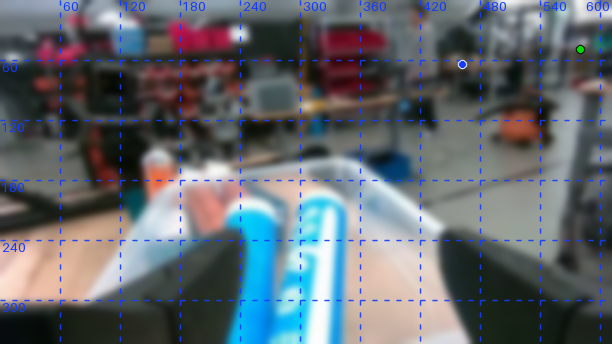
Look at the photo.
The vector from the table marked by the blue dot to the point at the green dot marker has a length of 1.48 m.
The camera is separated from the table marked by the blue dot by 4.74 m.
